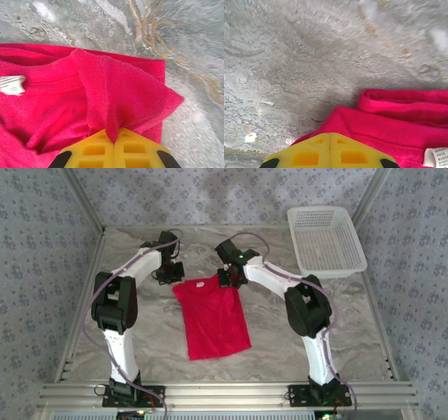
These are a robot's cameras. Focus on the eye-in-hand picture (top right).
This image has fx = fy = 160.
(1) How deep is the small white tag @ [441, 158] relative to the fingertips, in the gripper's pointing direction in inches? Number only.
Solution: 0.4
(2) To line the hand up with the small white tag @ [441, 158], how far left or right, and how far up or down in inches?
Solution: right by 3.1; down by 1.0
